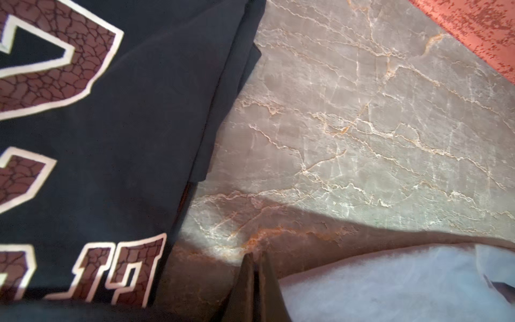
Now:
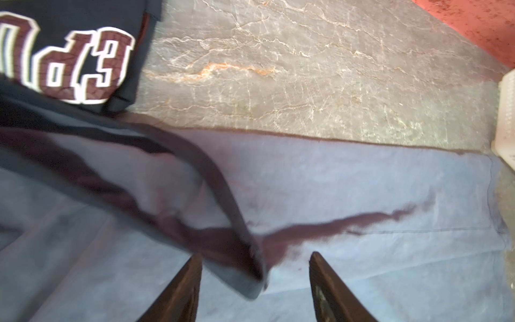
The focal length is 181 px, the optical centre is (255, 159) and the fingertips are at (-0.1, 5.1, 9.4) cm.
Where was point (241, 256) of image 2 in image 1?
out of view
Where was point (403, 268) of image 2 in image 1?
out of view
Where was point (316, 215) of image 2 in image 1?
out of view
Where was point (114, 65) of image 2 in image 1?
[133, 302]
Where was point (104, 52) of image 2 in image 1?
[121, 285]
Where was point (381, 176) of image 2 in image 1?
out of view
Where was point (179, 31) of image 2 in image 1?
[227, 184]
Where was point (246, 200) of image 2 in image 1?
out of view
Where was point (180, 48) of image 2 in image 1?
[225, 210]
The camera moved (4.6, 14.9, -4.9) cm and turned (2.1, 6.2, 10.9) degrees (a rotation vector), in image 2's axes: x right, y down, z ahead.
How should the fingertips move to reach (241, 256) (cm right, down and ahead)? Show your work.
Same point in image 1: out of view, so can't triangulate
Depth by eye: about 16.0 cm
Right of the camera: about -1.3 cm
Down from the camera: about 8.0 cm
From the fingertips = (right, down, depth) - fingertips = (-1.3, 8.0, 16.0) - (-0.1, 5.1, 9.4) = (-1.2, 2.9, 6.6) cm
If I closed now, would that point be between the fingertips? no
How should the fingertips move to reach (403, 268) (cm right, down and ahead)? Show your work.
Same point in image 1: out of view, so can't triangulate
Depth by eye: about 21.9 cm
Right of the camera: about 18.0 cm
Down from the camera: about 12.3 cm
From the fingertips = (right, down, depth) - fingertips = (18.0, 12.3, 21.9) - (-0.1, 5.1, 9.4) = (18.1, 7.2, 12.5) cm
If I closed now, would that point be between the fingertips? no
